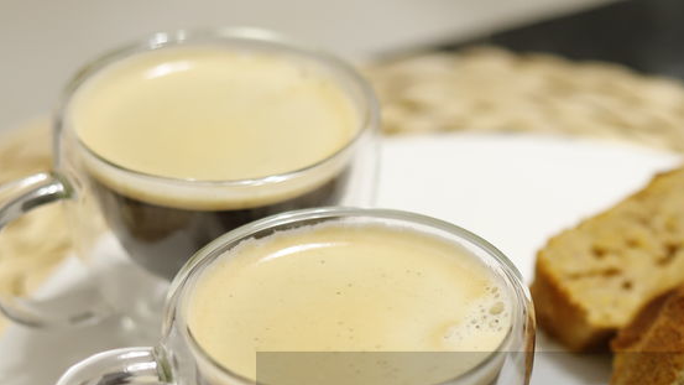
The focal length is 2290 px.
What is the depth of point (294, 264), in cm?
46.3
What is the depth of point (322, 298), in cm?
45.4
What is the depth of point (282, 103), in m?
0.54
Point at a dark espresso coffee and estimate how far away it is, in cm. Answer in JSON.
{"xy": [350, 357], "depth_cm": 44.0}
